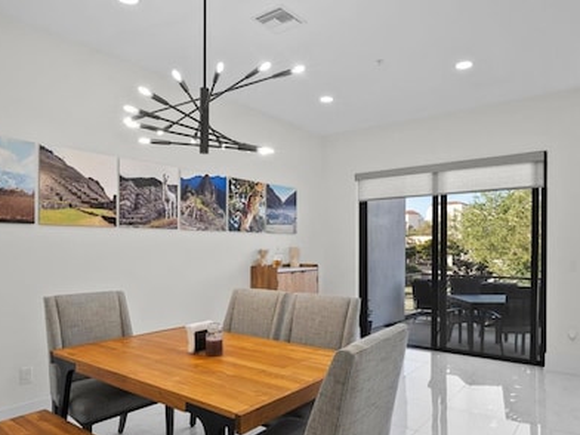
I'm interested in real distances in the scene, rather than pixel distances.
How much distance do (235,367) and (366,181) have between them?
4134 millimetres

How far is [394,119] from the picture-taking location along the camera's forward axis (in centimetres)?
533

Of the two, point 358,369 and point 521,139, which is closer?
point 358,369

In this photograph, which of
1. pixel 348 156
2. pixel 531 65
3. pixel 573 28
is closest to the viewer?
pixel 573 28

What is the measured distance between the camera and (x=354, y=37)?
332 cm

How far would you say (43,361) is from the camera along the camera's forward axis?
3185mm

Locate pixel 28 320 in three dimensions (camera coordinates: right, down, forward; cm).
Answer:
(-191, 76, 311)

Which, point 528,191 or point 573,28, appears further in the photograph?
point 528,191

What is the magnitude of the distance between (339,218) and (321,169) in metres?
0.79

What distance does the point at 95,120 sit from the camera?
3.61m

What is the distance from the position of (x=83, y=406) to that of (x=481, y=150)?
4539 mm

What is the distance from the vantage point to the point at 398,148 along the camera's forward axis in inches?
214

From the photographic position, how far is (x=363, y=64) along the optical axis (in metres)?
3.79

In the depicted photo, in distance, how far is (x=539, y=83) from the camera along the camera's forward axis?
13.4 feet

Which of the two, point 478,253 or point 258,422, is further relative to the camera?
point 478,253

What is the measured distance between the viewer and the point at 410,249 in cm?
541

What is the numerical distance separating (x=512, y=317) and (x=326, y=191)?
2.94m

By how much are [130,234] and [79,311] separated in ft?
3.76

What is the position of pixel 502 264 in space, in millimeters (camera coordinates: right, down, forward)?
(2497, 553, 4741)

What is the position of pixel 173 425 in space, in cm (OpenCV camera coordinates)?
(-79, 142, 279)

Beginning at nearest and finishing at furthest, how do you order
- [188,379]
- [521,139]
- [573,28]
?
[188,379], [573,28], [521,139]

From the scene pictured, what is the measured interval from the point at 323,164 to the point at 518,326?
3.32 m

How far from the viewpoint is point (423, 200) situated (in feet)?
17.2
